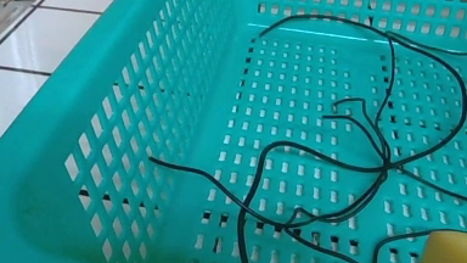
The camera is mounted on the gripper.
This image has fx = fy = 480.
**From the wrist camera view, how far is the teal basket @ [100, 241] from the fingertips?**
8.3 centimetres.

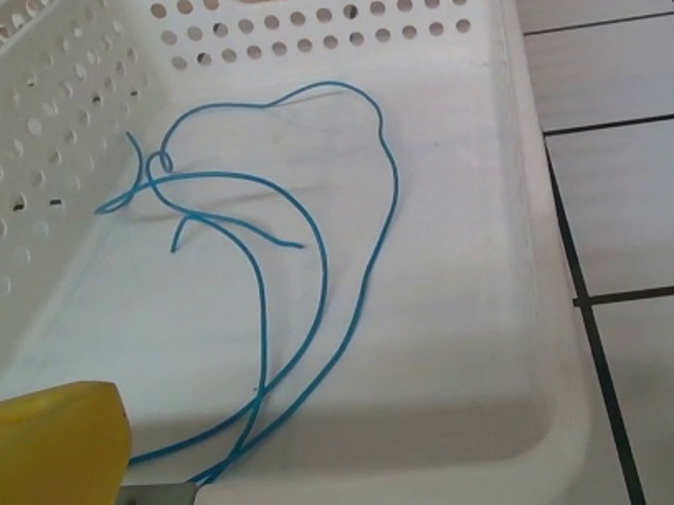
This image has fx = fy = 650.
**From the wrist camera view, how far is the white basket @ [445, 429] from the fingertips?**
11.0 centimetres.

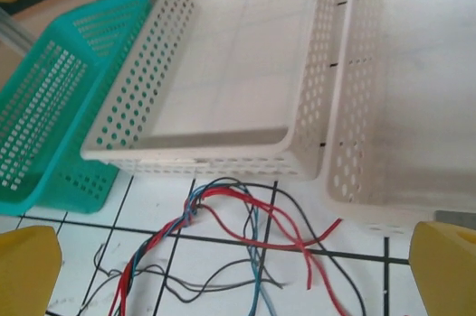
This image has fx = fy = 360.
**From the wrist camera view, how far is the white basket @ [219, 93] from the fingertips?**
36.8 centimetres.

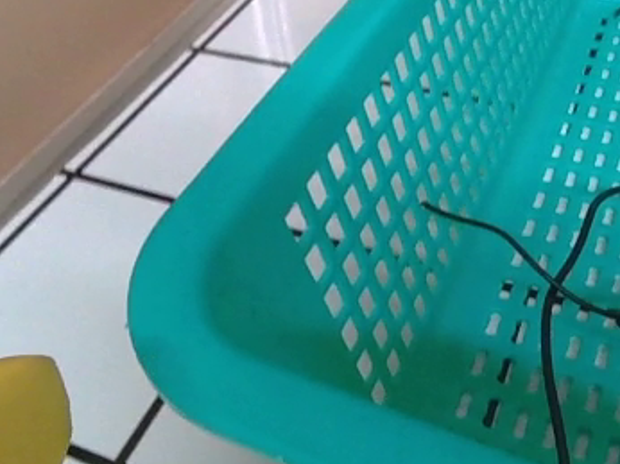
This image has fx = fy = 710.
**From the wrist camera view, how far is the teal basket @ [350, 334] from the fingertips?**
10.0 centimetres.

